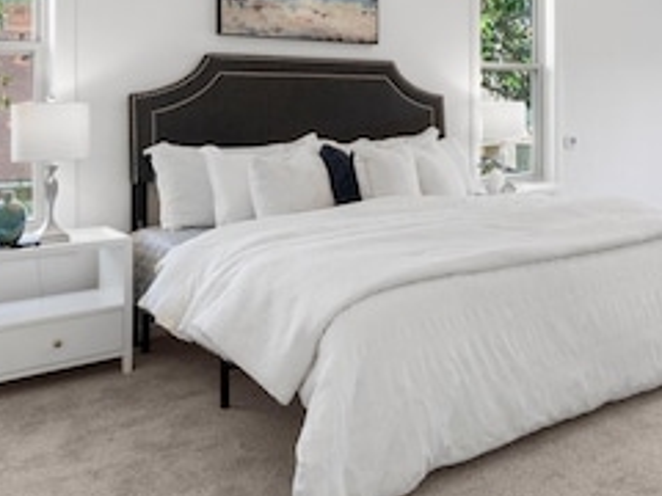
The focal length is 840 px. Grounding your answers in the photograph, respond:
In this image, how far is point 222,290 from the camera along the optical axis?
10.1 ft

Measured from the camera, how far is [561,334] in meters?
2.93

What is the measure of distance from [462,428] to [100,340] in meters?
1.74

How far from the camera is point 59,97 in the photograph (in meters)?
4.05

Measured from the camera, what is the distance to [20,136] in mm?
3676

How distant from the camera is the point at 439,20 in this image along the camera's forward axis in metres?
5.12

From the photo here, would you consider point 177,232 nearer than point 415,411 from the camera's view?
No

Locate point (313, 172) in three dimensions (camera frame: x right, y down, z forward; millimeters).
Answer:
(-71, -368, 4066)

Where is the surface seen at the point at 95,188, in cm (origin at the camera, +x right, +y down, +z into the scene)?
(-107, -30, 421)

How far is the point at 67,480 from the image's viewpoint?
2.91 metres

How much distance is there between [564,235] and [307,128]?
6.18ft

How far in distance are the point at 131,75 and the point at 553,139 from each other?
9.63 feet

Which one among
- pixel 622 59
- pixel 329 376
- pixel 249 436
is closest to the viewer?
pixel 329 376

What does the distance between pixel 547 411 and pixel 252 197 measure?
1.73 meters

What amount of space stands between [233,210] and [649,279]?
188 cm

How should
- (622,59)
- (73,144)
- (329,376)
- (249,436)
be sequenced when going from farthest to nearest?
(622,59), (73,144), (249,436), (329,376)

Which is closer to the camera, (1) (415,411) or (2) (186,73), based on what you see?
(1) (415,411)

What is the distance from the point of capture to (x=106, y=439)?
3209 mm

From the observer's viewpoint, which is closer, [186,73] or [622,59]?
[186,73]

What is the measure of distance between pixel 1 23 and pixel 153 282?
55.0 inches

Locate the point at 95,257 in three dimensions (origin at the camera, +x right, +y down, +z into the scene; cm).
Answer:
(-104, 1, 418)

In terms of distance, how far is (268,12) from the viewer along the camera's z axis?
4.51m

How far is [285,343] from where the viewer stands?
2641 mm
